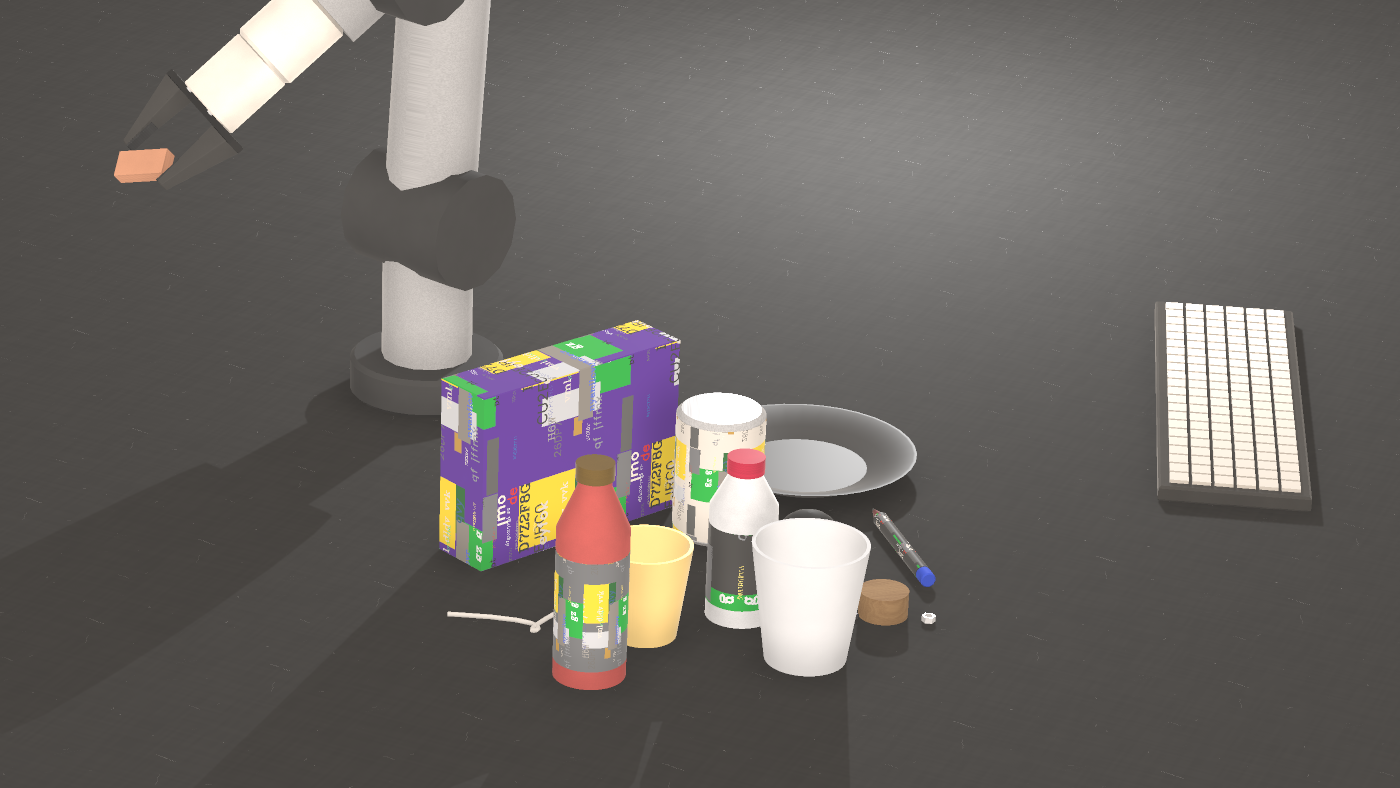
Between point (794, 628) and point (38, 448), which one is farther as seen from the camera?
point (38, 448)

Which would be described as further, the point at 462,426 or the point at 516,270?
the point at 516,270

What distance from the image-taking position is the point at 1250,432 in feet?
11.277

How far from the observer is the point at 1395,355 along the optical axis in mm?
3661

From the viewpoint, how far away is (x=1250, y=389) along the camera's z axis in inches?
139.19

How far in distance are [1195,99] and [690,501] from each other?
1322 mm

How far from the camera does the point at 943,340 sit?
3.652 m

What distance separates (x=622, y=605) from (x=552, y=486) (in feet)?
0.798

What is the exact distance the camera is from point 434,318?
342.9cm

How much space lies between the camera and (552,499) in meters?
3.186

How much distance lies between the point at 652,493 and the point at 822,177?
0.860m

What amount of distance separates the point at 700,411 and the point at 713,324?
1.560 feet

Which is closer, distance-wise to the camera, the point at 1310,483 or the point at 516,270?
the point at 1310,483

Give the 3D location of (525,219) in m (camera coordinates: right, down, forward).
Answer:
(-0.174, -0.174, 3.902)

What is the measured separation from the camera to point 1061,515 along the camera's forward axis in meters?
3.302

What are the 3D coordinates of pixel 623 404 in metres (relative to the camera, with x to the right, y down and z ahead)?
(-0.063, 0.009, 3.207)

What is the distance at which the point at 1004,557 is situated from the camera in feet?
10.568
